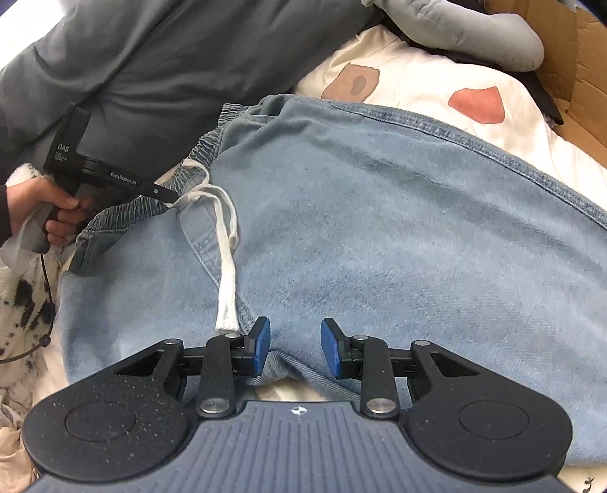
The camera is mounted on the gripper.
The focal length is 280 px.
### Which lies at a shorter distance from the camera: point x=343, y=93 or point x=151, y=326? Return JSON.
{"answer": "point x=151, y=326"}

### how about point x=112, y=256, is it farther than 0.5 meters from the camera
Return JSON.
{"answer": false}

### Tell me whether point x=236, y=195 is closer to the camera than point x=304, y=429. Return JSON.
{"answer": false}

